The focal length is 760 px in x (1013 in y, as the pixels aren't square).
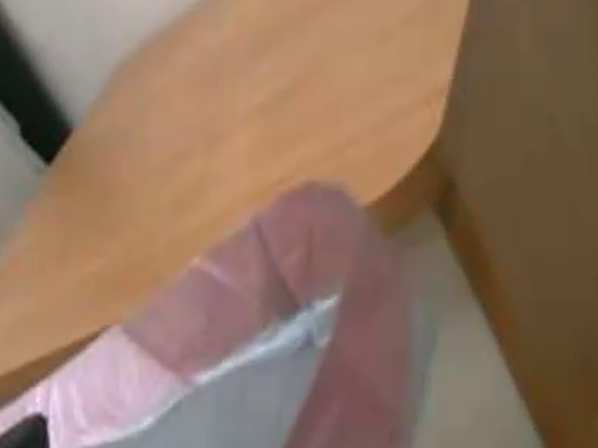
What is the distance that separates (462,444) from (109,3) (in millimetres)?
490

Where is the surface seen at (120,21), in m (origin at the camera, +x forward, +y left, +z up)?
(0.709, 0.163, 0.136)

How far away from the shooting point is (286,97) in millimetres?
389

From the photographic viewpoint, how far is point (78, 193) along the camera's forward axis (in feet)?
1.72

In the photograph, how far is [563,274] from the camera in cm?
35.5

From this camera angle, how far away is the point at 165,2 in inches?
26.99

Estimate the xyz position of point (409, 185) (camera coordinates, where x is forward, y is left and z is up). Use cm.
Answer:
(26.7, -3.8, 0.9)

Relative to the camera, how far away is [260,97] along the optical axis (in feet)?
1.36

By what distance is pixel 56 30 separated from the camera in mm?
734

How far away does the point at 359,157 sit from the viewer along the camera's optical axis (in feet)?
0.97

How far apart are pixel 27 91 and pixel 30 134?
0.03m

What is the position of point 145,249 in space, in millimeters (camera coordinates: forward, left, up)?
(381, 77, -11)

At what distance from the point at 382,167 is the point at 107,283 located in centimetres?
16.9

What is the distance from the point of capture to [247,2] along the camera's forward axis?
556 mm

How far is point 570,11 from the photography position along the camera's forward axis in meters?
0.47
